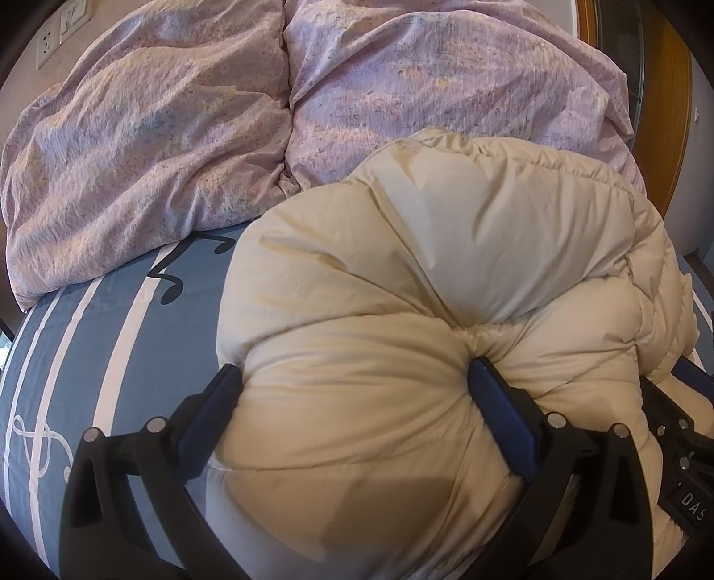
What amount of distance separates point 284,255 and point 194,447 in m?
0.071

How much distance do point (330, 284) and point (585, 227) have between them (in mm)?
108

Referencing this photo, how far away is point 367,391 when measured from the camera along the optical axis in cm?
7.9

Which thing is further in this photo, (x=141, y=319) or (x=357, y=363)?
(x=141, y=319)

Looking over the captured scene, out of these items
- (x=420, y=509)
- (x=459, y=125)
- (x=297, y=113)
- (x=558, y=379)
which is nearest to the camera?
(x=420, y=509)

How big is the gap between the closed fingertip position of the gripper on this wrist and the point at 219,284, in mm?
145

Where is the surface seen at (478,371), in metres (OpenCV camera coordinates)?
(0.047, 0.031, 0.095)

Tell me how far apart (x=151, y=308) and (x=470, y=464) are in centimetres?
25.8

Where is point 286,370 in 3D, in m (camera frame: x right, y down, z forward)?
(-0.023, 0.026, 0.085)

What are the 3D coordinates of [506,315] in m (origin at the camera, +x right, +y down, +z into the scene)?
(0.064, 0.010, 0.103)

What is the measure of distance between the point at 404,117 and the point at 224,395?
257 mm

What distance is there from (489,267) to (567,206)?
4.6cm

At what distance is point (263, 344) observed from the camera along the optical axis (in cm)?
9.2

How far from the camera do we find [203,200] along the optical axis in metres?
0.234

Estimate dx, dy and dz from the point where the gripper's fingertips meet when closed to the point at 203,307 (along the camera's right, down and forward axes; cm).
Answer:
(-12.0, -2.2, 6.3)

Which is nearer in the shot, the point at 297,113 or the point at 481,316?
the point at 481,316

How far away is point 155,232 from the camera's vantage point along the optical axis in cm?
24.3

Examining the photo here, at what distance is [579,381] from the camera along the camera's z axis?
0.080 meters

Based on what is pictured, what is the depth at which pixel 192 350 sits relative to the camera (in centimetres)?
16.5

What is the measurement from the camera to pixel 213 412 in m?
0.075

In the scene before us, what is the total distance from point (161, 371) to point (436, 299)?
0.605 feet

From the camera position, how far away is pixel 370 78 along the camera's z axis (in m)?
0.204

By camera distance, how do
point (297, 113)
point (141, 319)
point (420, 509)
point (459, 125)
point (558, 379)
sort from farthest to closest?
point (297, 113)
point (459, 125)
point (141, 319)
point (558, 379)
point (420, 509)

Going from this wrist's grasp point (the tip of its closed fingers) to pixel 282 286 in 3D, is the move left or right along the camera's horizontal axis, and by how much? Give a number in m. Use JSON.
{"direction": "left", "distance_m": 0.025}

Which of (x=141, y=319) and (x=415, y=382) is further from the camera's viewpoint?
(x=141, y=319)

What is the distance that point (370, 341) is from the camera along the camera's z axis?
0.282ft

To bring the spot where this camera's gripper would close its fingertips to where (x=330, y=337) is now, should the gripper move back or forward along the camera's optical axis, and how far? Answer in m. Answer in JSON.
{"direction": "back", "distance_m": 0.045}
